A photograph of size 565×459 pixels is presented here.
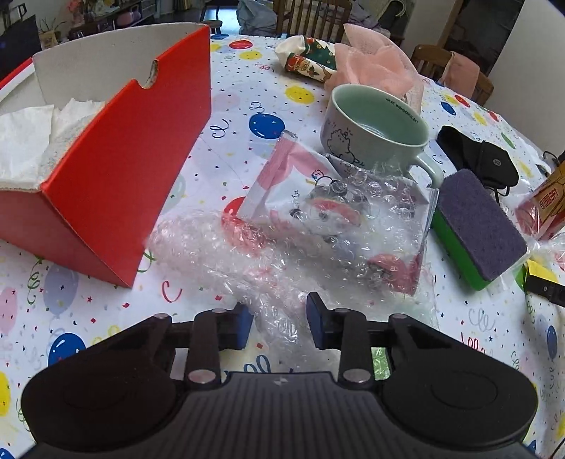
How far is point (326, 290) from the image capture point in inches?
6.46

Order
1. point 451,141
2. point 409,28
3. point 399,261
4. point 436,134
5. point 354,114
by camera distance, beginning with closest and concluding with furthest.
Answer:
1. point 399,261
2. point 354,114
3. point 451,141
4. point 436,134
5. point 409,28

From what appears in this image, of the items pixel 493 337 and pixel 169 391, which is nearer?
pixel 169 391

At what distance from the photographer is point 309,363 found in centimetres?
14.9

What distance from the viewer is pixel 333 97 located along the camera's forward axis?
7.03 inches

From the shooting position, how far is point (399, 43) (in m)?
1.38

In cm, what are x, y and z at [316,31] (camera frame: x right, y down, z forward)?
(23.2, -129.7, 129.8)

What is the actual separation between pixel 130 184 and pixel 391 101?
222 millimetres

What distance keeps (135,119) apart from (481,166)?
1.222 feet

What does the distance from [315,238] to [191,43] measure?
0.581 feet

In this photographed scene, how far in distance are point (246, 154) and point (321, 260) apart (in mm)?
128

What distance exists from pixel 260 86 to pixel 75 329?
33.5cm

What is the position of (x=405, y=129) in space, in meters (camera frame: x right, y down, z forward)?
(0.112, -0.095, 0.204)

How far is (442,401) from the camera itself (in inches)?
1.67

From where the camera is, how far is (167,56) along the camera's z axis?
0.13 metres

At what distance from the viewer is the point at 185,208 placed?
0.649ft

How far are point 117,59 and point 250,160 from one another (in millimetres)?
198

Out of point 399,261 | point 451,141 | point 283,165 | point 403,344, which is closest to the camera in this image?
point 403,344

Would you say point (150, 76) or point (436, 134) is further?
point (436, 134)

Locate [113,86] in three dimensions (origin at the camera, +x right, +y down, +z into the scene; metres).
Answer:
(-0.193, -0.174, 0.226)

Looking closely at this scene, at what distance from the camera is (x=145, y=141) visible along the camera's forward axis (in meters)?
0.14

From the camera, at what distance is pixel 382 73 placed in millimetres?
221

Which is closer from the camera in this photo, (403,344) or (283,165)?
(403,344)
